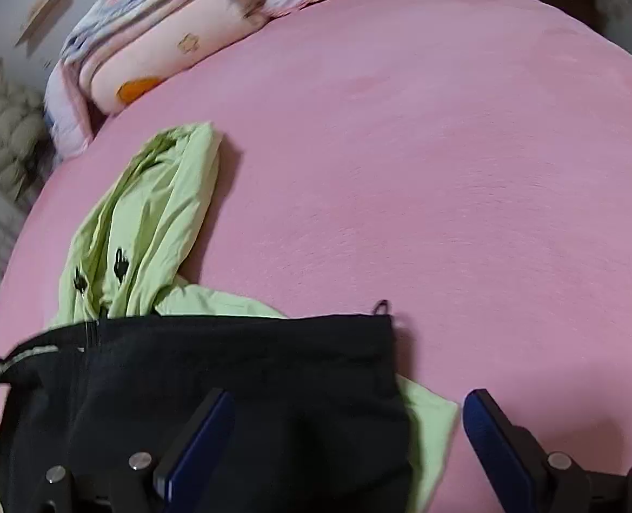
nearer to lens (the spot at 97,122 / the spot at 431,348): spot at 431,348
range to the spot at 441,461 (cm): 12.6
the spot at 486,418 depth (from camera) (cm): 8.5
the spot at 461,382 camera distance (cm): 14.7
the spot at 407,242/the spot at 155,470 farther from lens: spot at 407,242
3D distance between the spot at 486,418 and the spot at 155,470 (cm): 9.9
